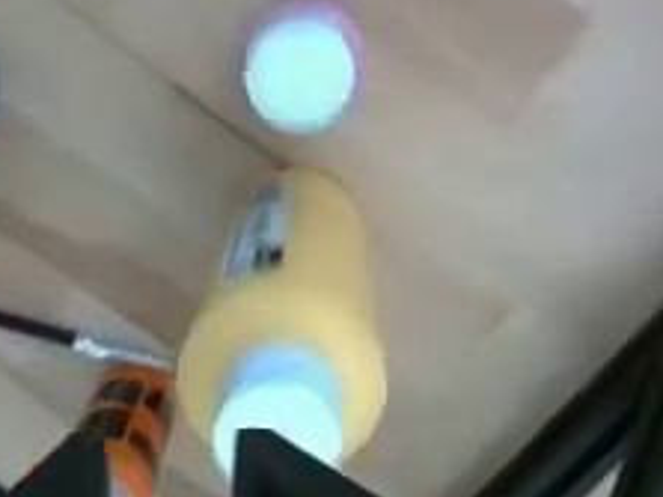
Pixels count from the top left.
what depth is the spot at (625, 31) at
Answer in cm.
around 34.4 centimetres
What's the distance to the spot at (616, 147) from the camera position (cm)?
around 35.4 centimetres
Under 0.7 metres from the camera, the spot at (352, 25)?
yep
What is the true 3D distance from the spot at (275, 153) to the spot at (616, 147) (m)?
around 0.113 metres
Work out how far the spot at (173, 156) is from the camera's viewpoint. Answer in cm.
around 35.0 centimetres
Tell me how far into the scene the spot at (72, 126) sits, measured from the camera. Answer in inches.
around 13.6 inches
